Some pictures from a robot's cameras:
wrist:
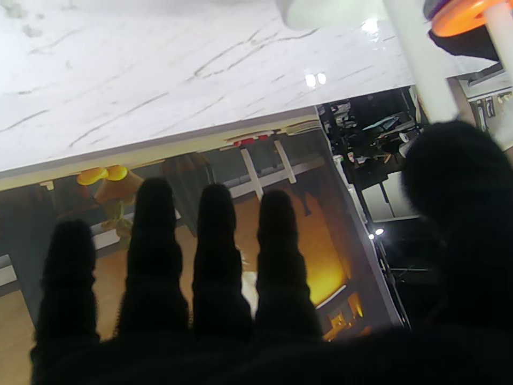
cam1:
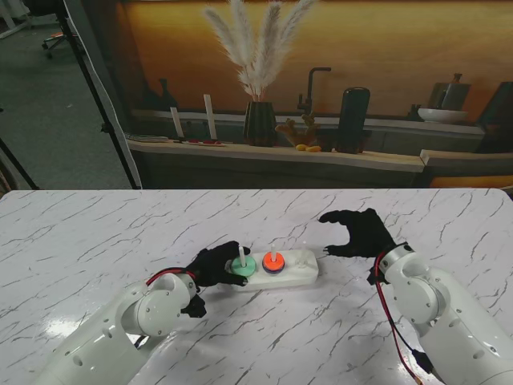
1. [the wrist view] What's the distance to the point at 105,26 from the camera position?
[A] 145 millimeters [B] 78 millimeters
A
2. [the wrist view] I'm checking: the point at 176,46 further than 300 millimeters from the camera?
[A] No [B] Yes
A
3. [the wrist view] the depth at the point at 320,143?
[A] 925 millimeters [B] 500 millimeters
A
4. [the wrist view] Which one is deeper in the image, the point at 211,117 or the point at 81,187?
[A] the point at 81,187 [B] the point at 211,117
A
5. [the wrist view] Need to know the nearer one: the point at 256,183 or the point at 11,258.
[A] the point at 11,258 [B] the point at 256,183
A
